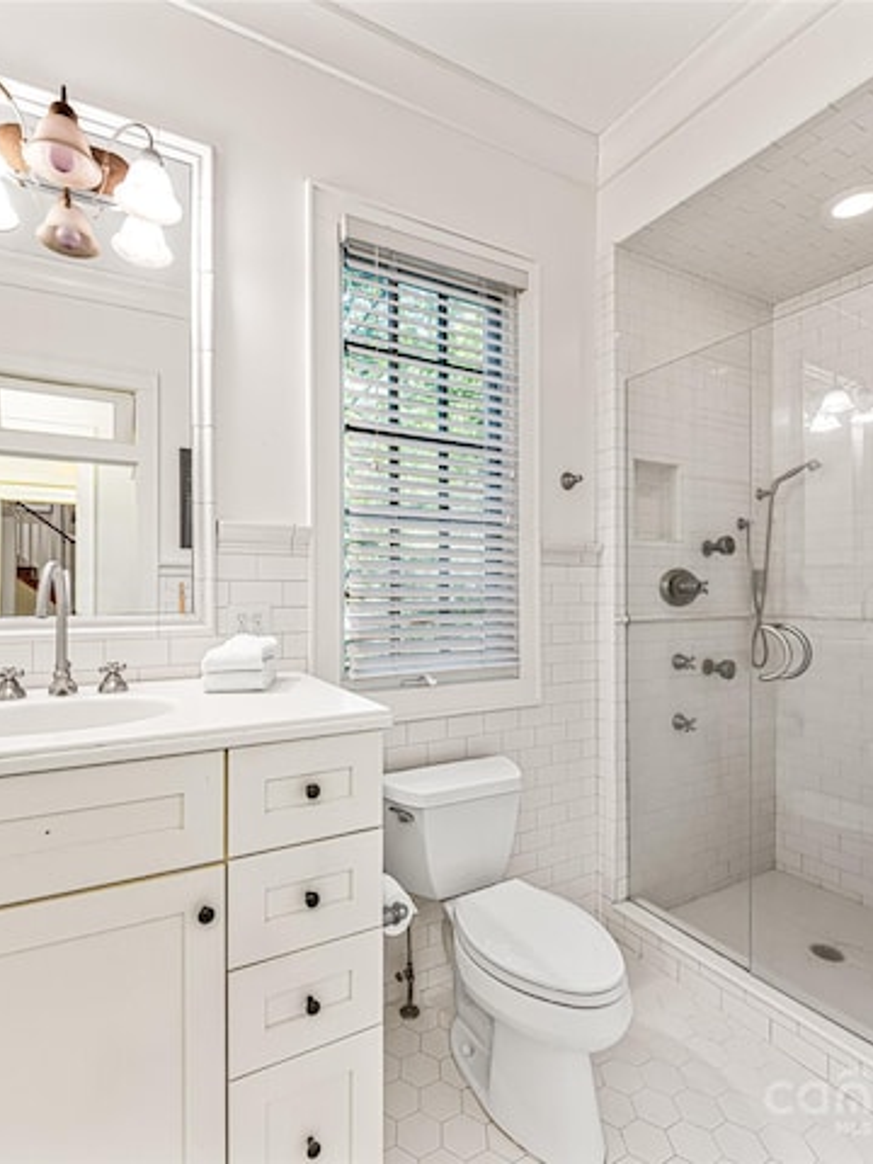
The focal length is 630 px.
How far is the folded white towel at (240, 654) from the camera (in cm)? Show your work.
Opposite edges: (202, 658), (280, 652)
Actual size: about 16.7 cm
Size in pixels = sqrt((280 - 202)^2 + (658 - 652)^2) = 78 px
Distance = focal length * actual size / size in pixels = 630 * 16.7 / 78 = 134.9 cm
